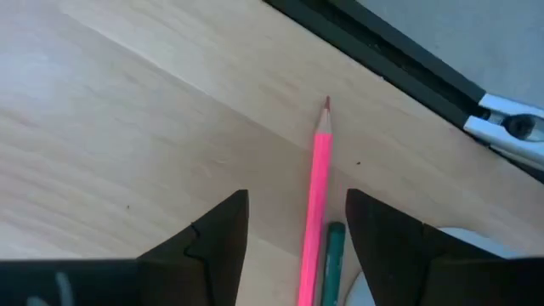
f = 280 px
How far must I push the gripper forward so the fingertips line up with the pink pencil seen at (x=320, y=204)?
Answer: 0.6 inches
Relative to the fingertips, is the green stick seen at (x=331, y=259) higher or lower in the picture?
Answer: lower
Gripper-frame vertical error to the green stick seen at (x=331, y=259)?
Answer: 1.5 inches down
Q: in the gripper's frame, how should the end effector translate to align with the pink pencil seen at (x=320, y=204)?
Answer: 0.4 inches to the right and 0.4 inches down
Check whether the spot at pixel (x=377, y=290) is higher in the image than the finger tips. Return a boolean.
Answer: false
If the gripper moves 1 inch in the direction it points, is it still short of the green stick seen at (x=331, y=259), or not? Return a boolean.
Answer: false
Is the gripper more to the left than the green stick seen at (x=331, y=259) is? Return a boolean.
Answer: true
